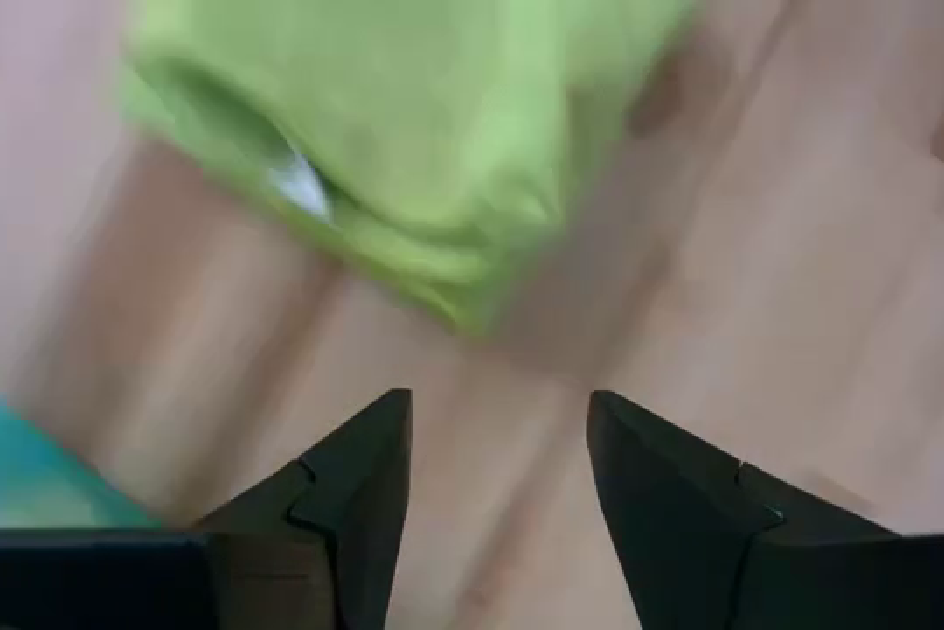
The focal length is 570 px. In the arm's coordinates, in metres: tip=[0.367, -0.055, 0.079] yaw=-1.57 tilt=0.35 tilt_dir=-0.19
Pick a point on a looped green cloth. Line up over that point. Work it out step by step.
Looped green cloth: at (409, 119)
Going straight down, the gripper lands at: (470, 373)
Error right in the picture ≈ -0.021 m
Error up in the picture ≈ 0.087 m
Picture right, in the arm's axes = (cos(yaw), sin(yaw)) = (cos(-1.57), sin(-1.57)) = (0.001, -1.000)
Picture up, in the arm's axes = (-sin(yaw), cos(yaw)) = (1.000, 0.001)
Move = error right × picture right + error up × picture up = -0.021 × (0.001, -1.000) + 0.087 × (1.000, 0.001) = (0.087, 0.021) m
Goal = tip + move = (0.367, -0.055) + (0.087, 0.021) = (0.454, -0.034) m
Distance to move = √(0.087² + 0.021²) = 0.089 m
Lined up before moving (within 0.02 m)? 0.089 ≥ 0.02, so no
